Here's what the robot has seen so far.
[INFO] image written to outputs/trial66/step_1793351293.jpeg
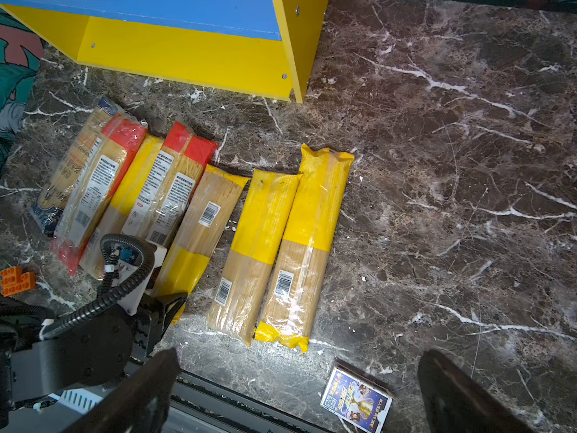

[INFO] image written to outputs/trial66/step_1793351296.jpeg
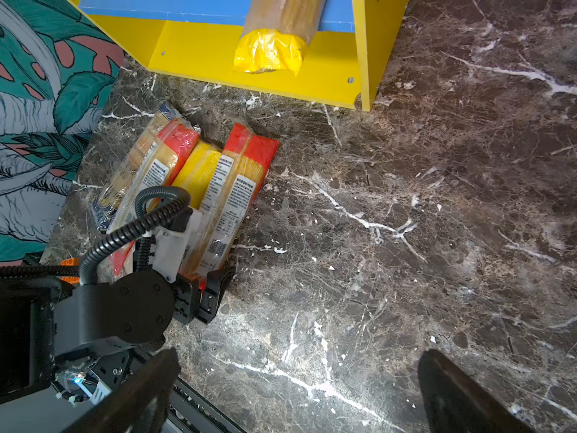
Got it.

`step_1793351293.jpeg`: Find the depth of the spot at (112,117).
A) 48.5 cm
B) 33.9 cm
A) 48.5 cm
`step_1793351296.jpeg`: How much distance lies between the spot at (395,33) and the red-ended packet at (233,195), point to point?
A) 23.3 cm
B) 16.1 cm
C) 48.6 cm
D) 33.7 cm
D) 33.7 cm
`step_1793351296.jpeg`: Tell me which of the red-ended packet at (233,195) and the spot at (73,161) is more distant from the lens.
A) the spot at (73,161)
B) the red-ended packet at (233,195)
A) the spot at (73,161)
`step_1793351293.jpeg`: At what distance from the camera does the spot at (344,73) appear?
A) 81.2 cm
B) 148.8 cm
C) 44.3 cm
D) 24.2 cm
C) 44.3 cm
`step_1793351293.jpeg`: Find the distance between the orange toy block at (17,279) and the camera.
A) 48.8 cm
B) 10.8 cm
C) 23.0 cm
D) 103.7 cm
A) 48.8 cm
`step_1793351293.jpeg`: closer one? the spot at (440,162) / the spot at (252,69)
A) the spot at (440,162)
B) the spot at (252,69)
A) the spot at (440,162)
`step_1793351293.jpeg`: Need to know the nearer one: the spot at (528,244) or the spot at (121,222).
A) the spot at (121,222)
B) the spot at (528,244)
B) the spot at (528,244)
